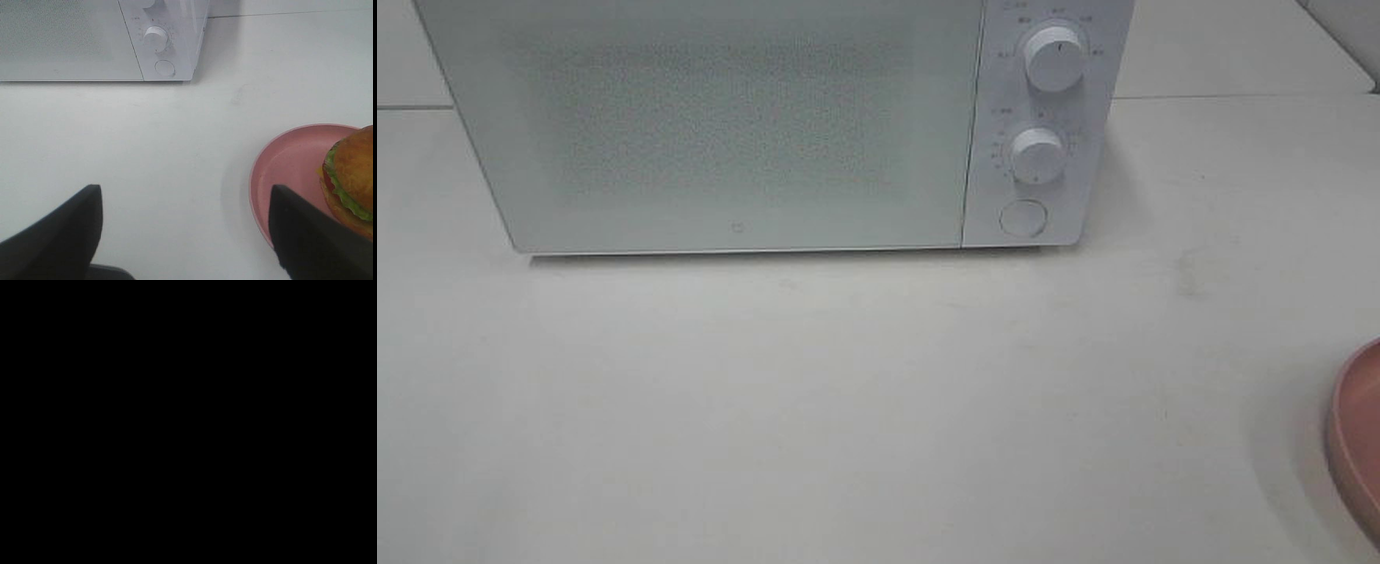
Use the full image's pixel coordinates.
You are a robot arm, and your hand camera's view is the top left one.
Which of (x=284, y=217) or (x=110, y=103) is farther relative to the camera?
(x=110, y=103)

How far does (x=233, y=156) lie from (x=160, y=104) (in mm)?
174

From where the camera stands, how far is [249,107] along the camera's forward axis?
1.595 feet

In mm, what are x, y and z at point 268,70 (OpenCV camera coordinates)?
(153, -108, 542)

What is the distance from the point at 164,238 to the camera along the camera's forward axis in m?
0.359

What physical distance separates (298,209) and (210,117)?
0.390 metres

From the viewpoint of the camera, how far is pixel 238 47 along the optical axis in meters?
0.603

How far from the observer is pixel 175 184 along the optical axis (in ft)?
1.337

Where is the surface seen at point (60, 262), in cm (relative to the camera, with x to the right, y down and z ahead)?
(-3.5, 3.7, 8.1)

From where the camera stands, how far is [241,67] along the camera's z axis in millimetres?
560

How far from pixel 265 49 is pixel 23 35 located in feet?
1.473

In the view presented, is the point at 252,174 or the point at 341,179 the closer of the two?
the point at 341,179

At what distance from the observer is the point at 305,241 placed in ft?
0.302

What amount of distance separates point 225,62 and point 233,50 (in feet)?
0.145

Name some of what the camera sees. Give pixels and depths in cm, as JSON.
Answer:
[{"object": "pink plate", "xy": [285, 169], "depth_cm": 39.6}, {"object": "burger", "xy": [352, 178], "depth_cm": 29.5}]

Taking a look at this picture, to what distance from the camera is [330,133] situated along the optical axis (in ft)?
1.335

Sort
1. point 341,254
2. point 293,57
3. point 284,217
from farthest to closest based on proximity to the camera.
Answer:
point 293,57 → point 284,217 → point 341,254

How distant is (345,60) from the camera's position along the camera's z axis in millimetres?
534
